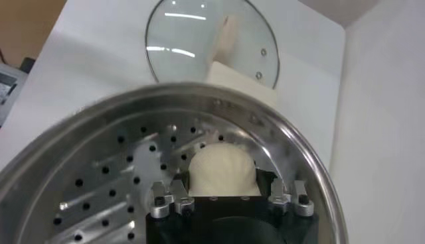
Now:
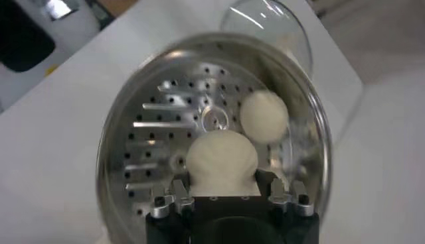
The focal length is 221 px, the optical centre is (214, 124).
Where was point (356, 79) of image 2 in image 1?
[333, 26]
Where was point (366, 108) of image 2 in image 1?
[358, 54]
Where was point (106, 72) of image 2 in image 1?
hidden
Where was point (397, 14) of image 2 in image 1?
out of view
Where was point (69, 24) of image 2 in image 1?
[14, 101]
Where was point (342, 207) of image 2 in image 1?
[374, 190]
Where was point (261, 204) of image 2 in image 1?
on the gripper
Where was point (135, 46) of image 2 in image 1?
[52, 122]
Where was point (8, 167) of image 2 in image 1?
out of view
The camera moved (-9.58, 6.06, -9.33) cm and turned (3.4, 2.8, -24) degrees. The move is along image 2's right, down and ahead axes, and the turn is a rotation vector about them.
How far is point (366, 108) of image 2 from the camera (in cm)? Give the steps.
Same point in image 1: (358, 54)
Lens distortion: small
Corrected for the turn = (358, 54) rotated by (-3.4, -2.8, 24) degrees = (355, 129)
Parallax in y = 129 − 108 = 21 px
Pixels from centre = 129 − 124 = 5 px
Depth = (focal length × move down − pixels from centre × move ahead) / parallax = (221 × 6.06 − 5 × (-9.33)) / 21 = (1339.26 − (-46.65)) / 21 = 1385.91 / 21 = 66.0 cm
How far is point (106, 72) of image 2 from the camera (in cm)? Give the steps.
Same point in image 1: hidden, so can't triangulate
Estimated depth ≈ 40.0 cm
